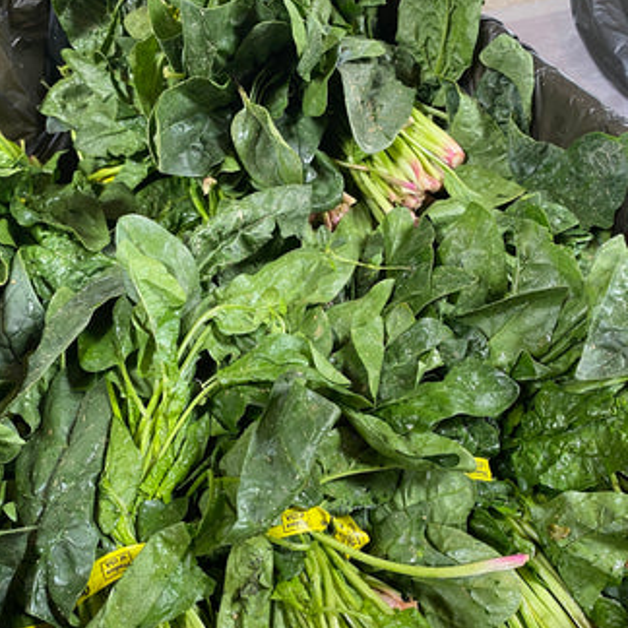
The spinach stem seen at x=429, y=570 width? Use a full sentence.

In reality, the spinach stem seen at x=429, y=570 is 0.6 cm wide.

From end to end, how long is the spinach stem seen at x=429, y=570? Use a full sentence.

The length of the spinach stem seen at x=429, y=570 is about 11.2 cm.

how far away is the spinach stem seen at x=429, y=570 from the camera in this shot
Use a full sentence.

The distance from the camera to the spinach stem seen at x=429, y=570 is 51.9 cm.

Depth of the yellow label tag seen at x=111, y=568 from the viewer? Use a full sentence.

In this image, the depth of the yellow label tag seen at x=111, y=568 is roughly 51.5 cm.

